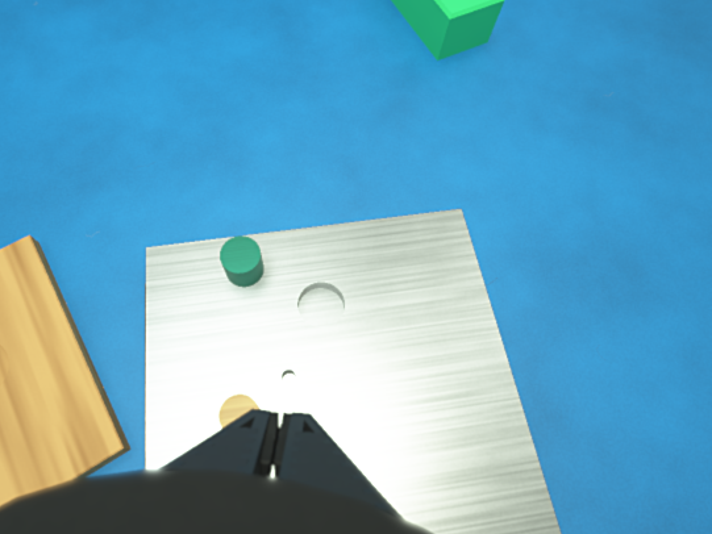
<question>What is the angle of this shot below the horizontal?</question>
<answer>67 deg.</answer>
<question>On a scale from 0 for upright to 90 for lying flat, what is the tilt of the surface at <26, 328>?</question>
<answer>90 deg.</answer>
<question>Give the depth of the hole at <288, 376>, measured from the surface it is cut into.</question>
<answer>1 cm.</answer>
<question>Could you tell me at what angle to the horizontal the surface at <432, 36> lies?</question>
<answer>90 deg.</answer>
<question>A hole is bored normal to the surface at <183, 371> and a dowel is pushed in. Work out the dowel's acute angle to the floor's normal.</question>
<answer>0 deg.</answer>
